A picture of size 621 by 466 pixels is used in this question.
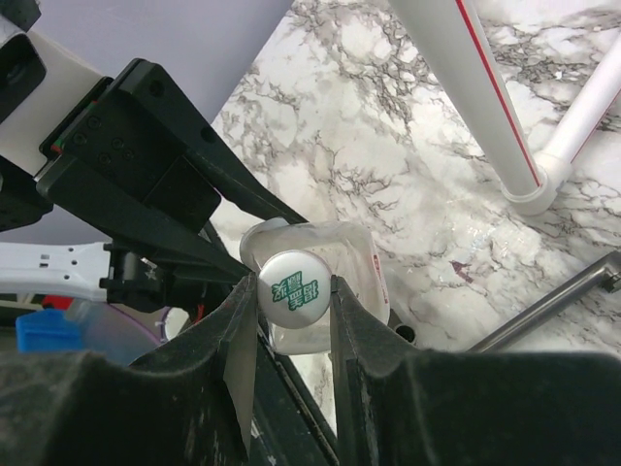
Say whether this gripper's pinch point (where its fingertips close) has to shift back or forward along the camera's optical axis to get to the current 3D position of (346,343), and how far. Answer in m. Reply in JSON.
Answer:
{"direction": "back", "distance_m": 0.065}

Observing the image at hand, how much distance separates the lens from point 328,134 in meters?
0.506

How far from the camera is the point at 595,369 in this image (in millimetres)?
33

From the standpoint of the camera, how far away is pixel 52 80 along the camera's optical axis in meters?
0.166

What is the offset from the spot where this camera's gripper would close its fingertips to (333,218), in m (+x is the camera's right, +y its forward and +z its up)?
(0.030, 0.313, 0.040)

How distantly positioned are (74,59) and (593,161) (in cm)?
36.7

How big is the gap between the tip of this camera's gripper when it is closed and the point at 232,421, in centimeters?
7.3

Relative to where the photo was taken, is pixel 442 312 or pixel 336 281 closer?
pixel 336 281

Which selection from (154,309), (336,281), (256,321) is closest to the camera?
(256,321)

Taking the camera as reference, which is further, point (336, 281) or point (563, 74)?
point (563, 74)

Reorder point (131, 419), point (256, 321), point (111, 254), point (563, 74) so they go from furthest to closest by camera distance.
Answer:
point (111, 254) > point (563, 74) > point (256, 321) > point (131, 419)

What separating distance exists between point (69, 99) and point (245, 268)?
0.376 ft

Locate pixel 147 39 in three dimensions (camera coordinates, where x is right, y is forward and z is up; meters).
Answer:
(-0.264, 0.596, 0.311)

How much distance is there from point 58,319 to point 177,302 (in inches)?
17.60

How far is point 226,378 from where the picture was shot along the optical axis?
0.074 meters

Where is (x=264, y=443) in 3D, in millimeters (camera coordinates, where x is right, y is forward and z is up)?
(-57, 437, -240)

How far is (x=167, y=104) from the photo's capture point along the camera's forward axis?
0.607 ft

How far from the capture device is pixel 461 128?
39.0 cm

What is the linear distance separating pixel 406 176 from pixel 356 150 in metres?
0.081

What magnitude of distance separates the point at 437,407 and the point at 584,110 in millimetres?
356

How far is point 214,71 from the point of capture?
0.680 m

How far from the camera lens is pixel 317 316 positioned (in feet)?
0.484

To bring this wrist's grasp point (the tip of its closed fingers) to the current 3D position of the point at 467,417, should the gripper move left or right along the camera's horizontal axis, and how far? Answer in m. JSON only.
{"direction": "right", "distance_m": 0.018}

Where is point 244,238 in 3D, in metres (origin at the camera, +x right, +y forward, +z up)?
(-0.037, 0.203, -0.001)

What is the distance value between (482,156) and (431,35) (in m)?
0.253

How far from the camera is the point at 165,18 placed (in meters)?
0.592

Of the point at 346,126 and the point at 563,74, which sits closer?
the point at 563,74
